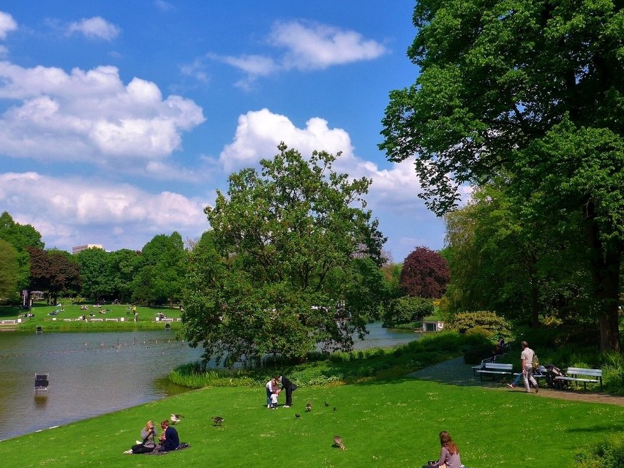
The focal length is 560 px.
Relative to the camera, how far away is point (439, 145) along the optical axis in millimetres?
22759

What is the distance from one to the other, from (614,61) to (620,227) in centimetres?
645

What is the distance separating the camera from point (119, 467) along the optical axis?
692 inches

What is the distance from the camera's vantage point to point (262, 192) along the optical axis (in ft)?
128

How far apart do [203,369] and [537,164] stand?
28481 millimetres

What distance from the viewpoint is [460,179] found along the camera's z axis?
2644 centimetres

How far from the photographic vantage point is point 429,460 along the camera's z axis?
14.1 meters

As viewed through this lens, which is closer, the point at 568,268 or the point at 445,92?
the point at 445,92

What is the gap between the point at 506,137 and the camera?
24.9 m

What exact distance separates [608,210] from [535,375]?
297 inches

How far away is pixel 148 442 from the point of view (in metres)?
19.4

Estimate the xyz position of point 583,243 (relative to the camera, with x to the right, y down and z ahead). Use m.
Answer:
(12.76, 0.46, 26.16)

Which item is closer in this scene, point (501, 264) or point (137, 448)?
point (137, 448)

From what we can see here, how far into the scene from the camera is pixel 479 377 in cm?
2548

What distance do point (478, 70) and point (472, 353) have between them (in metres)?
16.0

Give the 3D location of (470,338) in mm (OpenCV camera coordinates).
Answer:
(11582, 7630, 41063)

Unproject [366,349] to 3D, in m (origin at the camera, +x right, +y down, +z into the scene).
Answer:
(4.57, 9.64, 46.76)

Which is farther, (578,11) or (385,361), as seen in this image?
(385,361)

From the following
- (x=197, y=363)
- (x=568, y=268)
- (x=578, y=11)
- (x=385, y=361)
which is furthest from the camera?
(x=197, y=363)

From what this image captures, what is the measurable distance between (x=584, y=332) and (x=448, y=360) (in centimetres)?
836

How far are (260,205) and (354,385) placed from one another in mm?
14641

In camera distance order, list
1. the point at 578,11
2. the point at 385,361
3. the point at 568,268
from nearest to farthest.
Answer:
the point at 578,11, the point at 568,268, the point at 385,361

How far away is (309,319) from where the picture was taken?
3752cm
